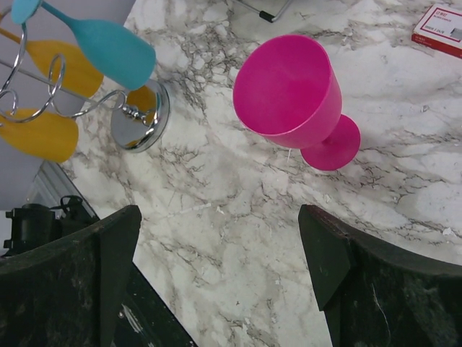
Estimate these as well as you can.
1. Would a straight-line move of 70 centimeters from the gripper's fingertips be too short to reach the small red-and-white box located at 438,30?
Nope.
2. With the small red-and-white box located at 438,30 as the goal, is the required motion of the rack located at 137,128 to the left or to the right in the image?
Right.
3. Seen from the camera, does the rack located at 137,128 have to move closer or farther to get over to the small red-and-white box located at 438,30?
Closer.
